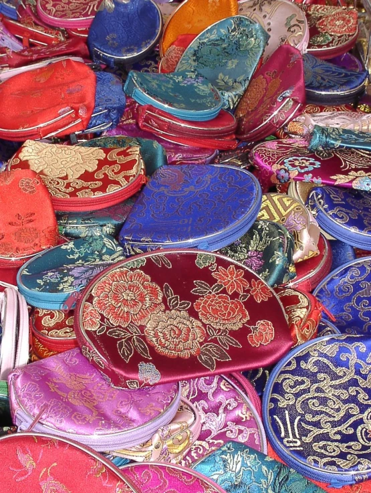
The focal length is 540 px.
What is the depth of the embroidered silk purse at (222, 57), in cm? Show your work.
Opposite edges: (266, 33), (222, 107)
Physical size ≈ 10.1 cm
Size in the image = √((266 - 222)² + (107 - 33)²) = 86 px
Depth = focal length × physical size / size in the image = 540 × 10.1 / 86 = 63.4 cm
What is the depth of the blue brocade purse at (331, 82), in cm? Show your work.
Opposite edges: (304, 78), (367, 78)
Physical size ≈ 7.3 cm
Size in the image = 367 - 304 = 63 px
Depth = focal length × physical size / size in the image = 540 × 7.3 / 63 = 62.6 cm
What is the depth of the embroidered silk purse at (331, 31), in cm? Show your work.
Opposite edges: (326, 5), (326, 59)
Physical size ≈ 6.9 cm
Size in the image = 59 - 5 = 54 px
Depth = focal length × physical size / size in the image = 540 × 6.9 / 54 = 69.0 cm
